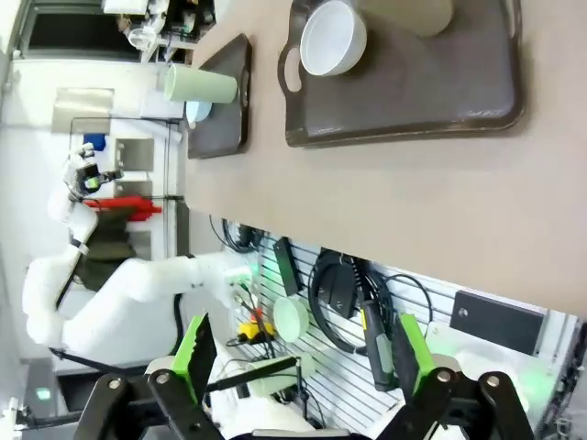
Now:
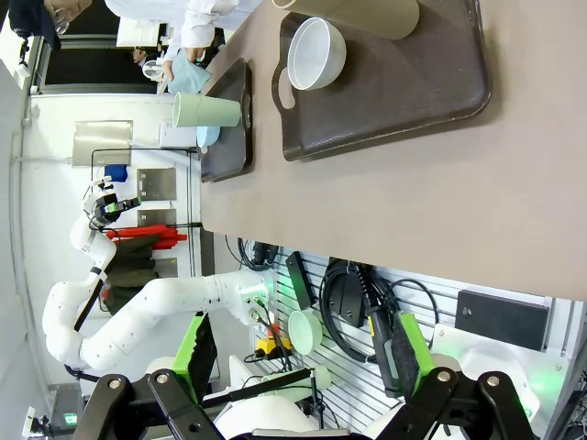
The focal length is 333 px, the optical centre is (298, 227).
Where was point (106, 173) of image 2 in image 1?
[85, 142]
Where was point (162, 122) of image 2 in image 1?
[144, 92]
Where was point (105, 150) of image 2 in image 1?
[84, 118]
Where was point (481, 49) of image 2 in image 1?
[515, 62]
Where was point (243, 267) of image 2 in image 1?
[226, 247]
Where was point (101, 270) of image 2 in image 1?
[80, 243]
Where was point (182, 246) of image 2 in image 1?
[156, 218]
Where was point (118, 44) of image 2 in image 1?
[105, 10]
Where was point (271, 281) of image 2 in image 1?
[256, 264]
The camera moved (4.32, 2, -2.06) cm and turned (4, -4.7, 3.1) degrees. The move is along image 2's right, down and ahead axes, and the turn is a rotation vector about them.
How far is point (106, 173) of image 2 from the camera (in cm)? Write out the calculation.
Match in image 1: (85, 142)
Lens distortion: too large to triangulate
Depth ~ 348.0 cm
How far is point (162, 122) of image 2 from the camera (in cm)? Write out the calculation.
Match in image 1: (144, 92)
Lens distortion: too large to triangulate
Depth ~ 379.9 cm
